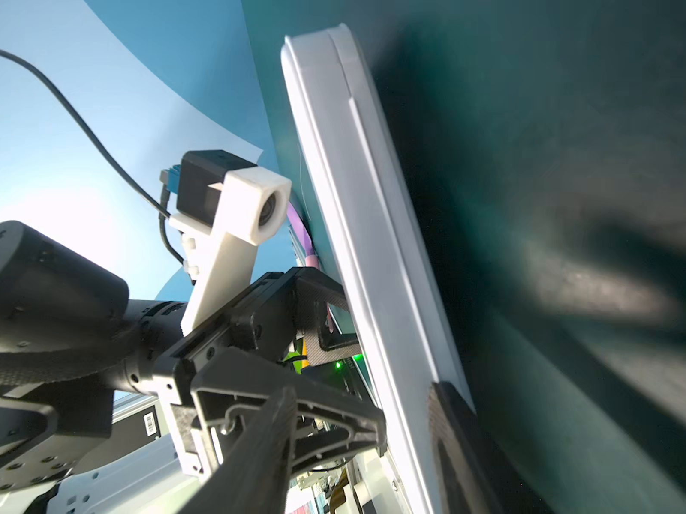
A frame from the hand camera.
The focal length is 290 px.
1. Camera-to-white printed bracket at pixel (236, 213) range, in mm?
139 mm
2. Camera-to-point (470, 229) range, in mm?
96 mm
3. Camera-to-point (404, 386) range, in mm?
95 mm
4. Camera-to-point (371, 149) range, in mm?
92 mm
5. Camera-to-point (425, 463) range, in mm?
94 mm
6. Camera-to-point (572, 249) range, in mm?
66 mm
7. how about point (366, 118), is it farther than 50 mm from the camera
Answer yes or no.
yes
